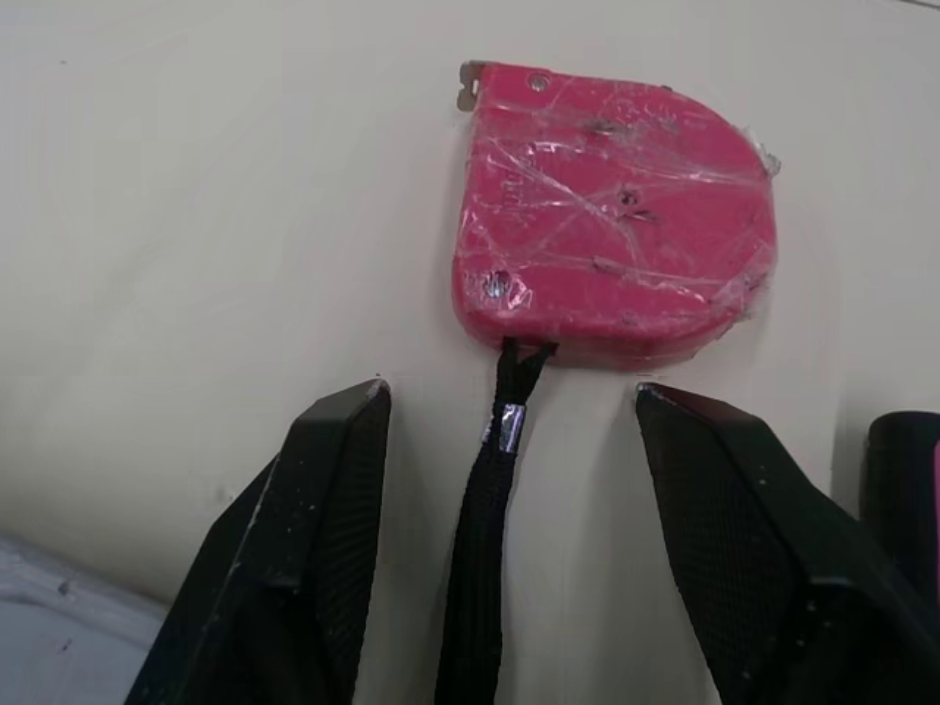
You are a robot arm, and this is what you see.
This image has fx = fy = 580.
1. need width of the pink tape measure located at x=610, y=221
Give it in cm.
Somewhere near 5.8 cm.
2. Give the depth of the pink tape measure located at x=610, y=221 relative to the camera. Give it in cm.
I'd estimate 10.5 cm.
